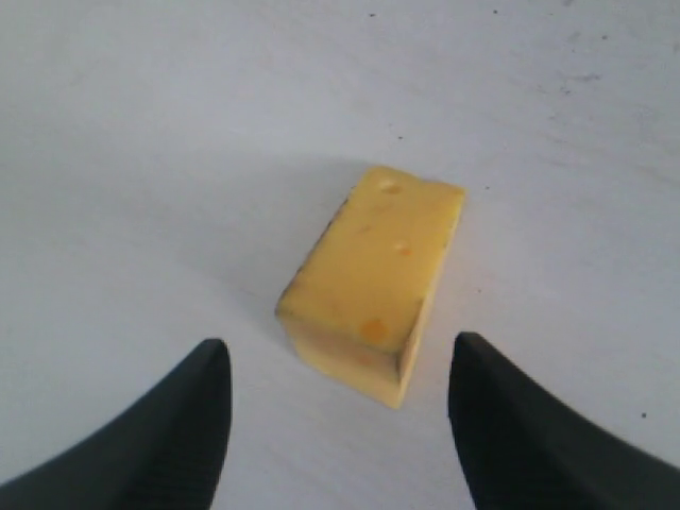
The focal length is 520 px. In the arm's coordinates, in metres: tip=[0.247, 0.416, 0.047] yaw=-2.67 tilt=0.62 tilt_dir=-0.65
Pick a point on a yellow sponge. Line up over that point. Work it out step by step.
Yellow sponge: pixel (372, 282)
Spot straight below the gripper: (351, 369)
Offset right in the image ≈ 0.006 m
Offset up in the image ≈ 0.021 m
Image right, in the arm's axes = (cos(yaw), sin(yaw)) = (cos(-2.67), sin(-2.67)) = (-0.891, -0.454)
Image up, in the arm's axes = (-sin(yaw), cos(yaw)) = (0.454, -0.891)
Move = offset right × image right + offset up × image up = 0.006 × (-0.891, -0.454) + 0.021 × (0.454, -0.891) = (0.004, -0.021) m
Target = tip + move = (0.247, 0.416) + (0.004, -0.021) = (0.251, 0.395) m
Length of the move = √(0.004² + (-0.021)²) = 0.021 m
Lined up before the move (within 0.02 m)? 0.021 ≥ 0.02, so no
